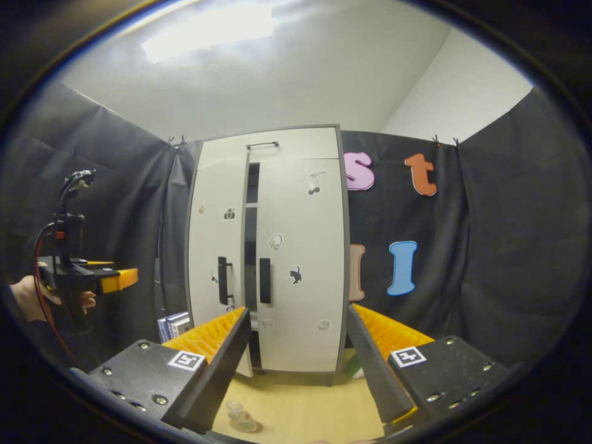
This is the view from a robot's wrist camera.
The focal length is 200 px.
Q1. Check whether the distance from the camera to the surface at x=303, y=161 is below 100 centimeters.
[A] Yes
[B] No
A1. [A] Yes

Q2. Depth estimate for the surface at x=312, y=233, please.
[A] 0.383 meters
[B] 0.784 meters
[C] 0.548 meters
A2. [C] 0.548 meters

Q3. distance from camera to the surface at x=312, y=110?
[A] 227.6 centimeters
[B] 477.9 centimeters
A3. [A] 227.6 centimeters

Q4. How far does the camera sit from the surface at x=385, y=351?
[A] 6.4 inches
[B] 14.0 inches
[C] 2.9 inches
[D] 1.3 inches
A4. [C] 2.9 inches

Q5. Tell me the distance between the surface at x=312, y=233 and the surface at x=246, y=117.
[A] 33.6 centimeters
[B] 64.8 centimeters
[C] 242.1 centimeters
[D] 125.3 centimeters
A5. [C] 242.1 centimeters

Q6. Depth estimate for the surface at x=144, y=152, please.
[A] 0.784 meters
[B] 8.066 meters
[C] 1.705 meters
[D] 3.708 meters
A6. [A] 0.784 meters

